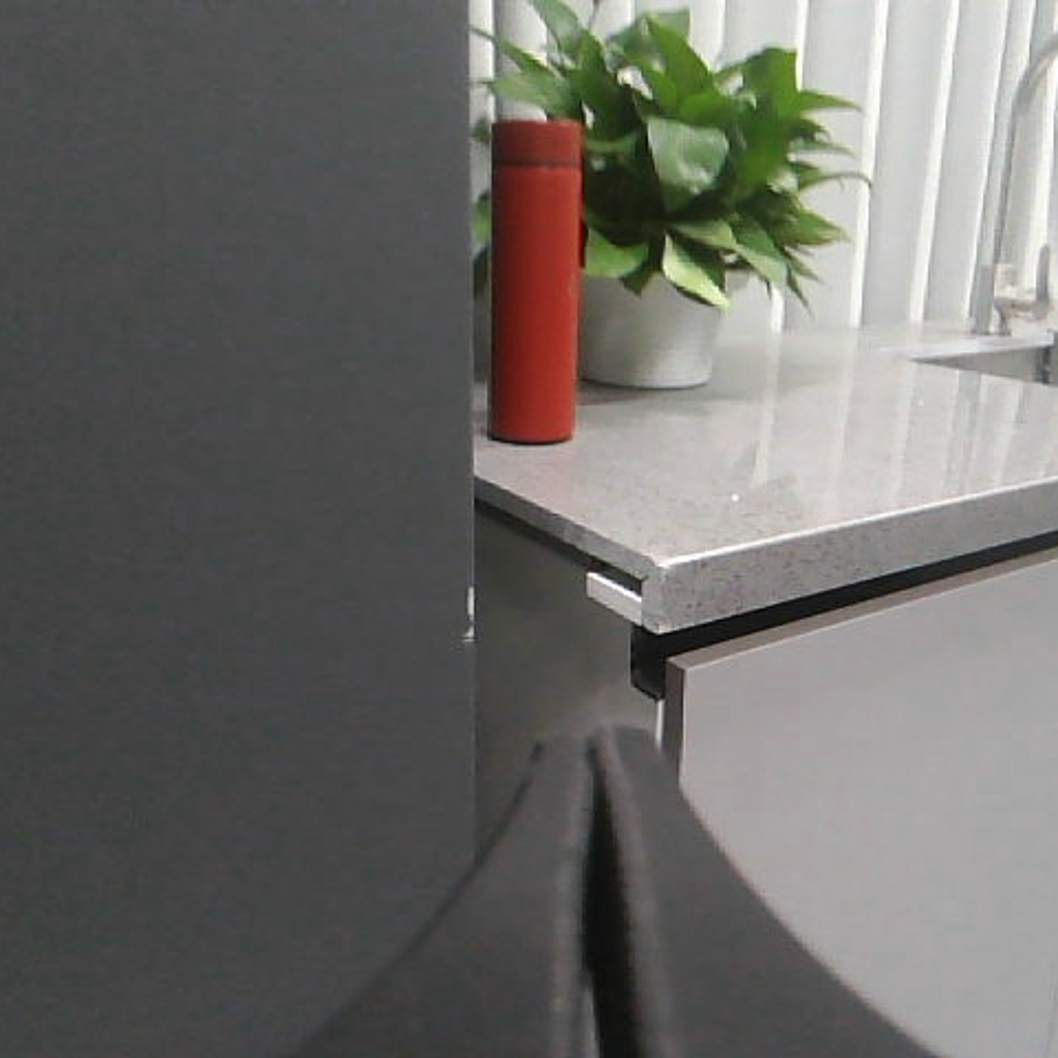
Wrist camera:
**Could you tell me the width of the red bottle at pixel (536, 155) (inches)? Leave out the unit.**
2.5

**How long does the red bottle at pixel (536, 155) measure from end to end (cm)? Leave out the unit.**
23.4

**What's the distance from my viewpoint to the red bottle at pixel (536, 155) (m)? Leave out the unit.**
0.761

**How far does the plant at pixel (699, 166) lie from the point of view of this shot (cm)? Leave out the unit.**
93.2

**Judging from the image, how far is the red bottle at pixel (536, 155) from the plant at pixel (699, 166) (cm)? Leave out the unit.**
22.0

